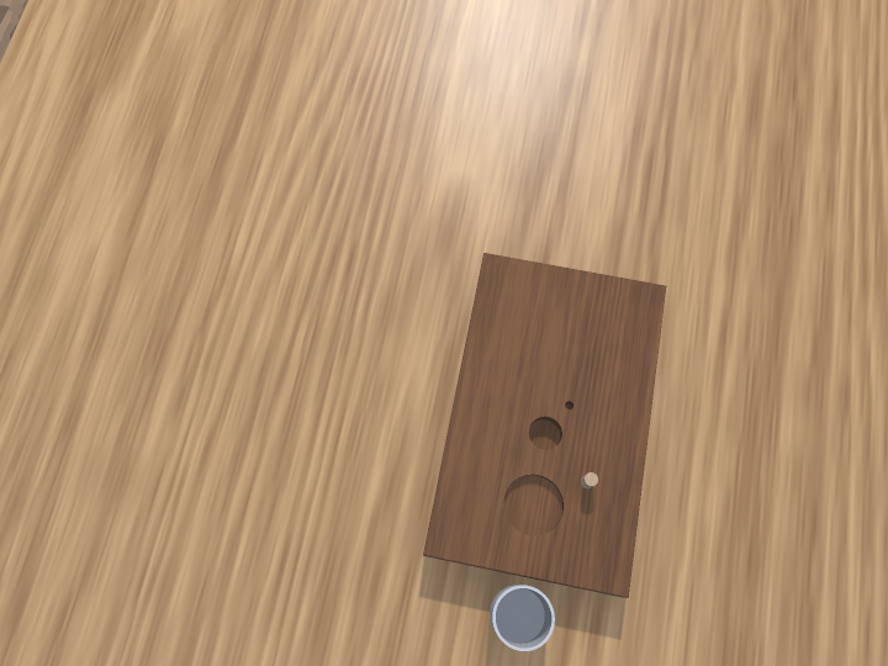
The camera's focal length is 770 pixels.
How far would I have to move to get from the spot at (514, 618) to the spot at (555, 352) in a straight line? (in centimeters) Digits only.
14.3
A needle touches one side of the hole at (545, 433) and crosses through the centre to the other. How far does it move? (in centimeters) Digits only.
1.8
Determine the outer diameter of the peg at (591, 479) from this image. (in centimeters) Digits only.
0.7
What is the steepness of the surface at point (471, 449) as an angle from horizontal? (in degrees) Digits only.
0
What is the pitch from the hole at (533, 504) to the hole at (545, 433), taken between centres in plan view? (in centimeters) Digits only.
3.8
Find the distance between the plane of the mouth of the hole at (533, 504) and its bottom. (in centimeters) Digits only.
0.5
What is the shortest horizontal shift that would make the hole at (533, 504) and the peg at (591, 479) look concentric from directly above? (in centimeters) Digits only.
3.1
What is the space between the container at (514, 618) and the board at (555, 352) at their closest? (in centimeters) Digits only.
0.4
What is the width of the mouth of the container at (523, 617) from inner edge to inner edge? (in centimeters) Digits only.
2.7
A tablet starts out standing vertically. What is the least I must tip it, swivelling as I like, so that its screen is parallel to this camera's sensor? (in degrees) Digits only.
73
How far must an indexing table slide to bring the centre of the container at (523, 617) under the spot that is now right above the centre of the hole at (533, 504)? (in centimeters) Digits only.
5.6
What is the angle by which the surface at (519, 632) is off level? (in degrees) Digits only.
0
